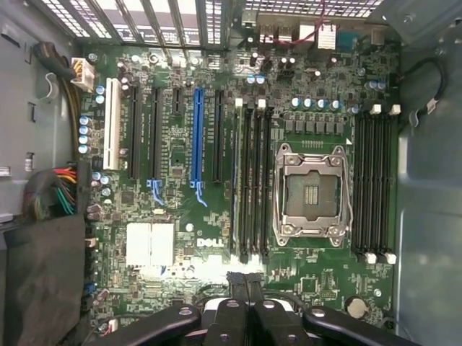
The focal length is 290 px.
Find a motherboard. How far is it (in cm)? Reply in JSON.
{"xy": [242, 160], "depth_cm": 28.7}
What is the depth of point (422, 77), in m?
0.264
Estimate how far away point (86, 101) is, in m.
0.279
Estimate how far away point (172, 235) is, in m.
0.278
